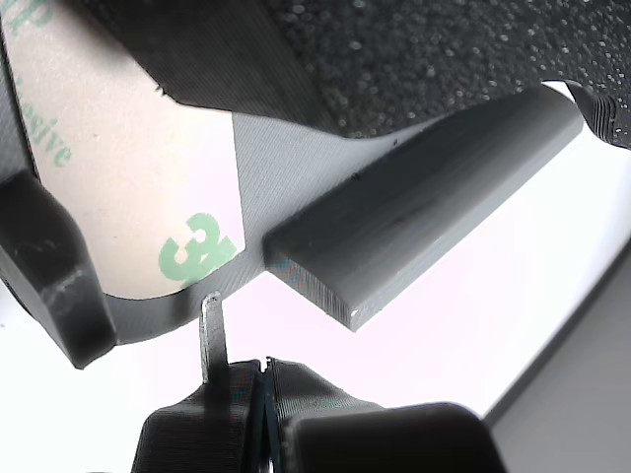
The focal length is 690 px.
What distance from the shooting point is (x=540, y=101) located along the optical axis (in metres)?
0.153

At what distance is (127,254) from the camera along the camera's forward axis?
9.3 centimetres

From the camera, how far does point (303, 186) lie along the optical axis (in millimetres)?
119

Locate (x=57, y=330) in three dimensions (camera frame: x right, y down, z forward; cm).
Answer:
(-2.7, 0.8, 6.3)

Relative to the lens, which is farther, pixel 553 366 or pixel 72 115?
pixel 553 366

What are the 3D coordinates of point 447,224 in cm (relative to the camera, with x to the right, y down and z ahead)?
(2.2, -0.5, 12.4)

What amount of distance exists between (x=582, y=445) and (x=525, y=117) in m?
0.629

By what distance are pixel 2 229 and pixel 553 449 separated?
0.711 m

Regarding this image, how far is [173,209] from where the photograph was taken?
95 millimetres

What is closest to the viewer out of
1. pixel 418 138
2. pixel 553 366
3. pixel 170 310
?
pixel 170 310

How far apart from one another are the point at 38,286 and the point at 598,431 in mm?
733

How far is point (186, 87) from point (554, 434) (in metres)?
0.711

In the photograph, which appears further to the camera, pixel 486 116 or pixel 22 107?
pixel 486 116

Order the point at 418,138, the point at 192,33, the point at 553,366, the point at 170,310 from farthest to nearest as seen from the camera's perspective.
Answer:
the point at 553,366, the point at 418,138, the point at 170,310, the point at 192,33

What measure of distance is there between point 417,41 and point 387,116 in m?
0.011

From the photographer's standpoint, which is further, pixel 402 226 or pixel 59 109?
pixel 402 226

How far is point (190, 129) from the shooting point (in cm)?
9.0

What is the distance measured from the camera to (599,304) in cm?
76.6

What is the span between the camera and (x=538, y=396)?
712mm

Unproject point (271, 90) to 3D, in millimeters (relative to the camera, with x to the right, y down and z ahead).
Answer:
(-5, -15, 60)

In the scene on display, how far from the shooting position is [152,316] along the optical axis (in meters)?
0.105

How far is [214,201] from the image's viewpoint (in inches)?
3.95

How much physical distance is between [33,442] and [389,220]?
0.120 metres
